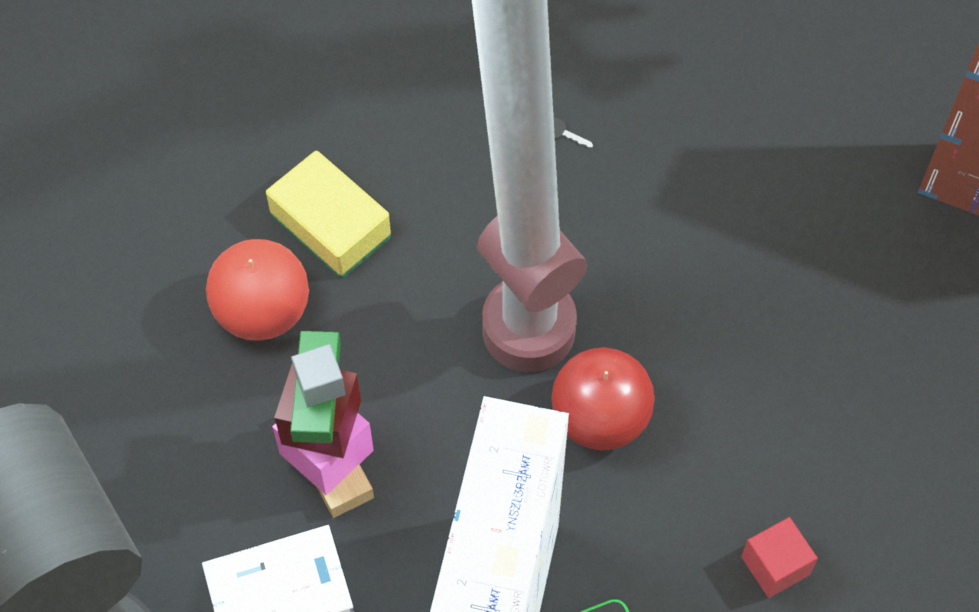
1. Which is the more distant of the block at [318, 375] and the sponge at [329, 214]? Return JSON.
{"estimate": "sponge"}
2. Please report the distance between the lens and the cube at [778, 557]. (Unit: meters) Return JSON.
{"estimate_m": 1.33}
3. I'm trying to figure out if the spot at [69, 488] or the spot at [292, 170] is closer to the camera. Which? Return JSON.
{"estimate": "spot at [69, 488]"}
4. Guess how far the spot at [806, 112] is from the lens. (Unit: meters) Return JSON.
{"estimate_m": 1.57}
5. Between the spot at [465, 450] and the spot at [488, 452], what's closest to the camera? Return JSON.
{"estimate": "spot at [488, 452]"}
